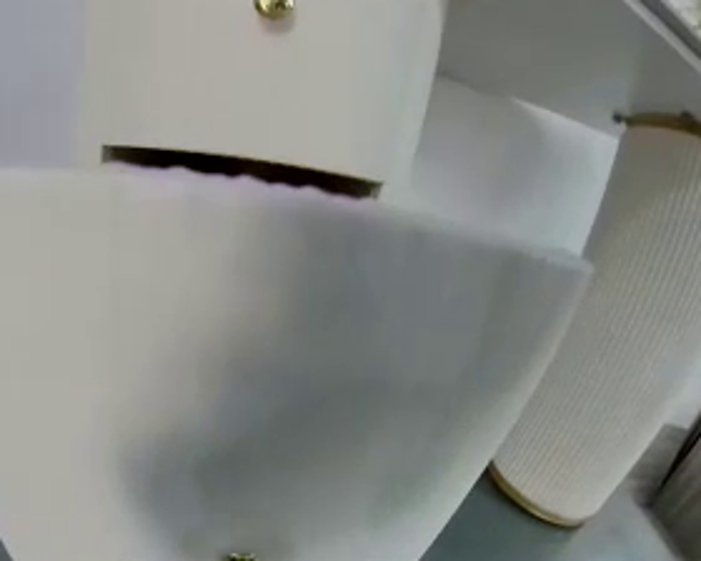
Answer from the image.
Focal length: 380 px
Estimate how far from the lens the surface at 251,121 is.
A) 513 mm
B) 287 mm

B

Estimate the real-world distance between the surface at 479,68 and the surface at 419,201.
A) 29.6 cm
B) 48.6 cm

A

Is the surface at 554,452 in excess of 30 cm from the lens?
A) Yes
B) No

A

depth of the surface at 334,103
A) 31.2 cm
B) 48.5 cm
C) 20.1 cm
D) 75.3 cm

A

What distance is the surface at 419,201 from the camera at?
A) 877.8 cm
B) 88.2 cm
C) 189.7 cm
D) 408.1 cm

B

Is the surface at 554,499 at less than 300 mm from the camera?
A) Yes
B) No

B

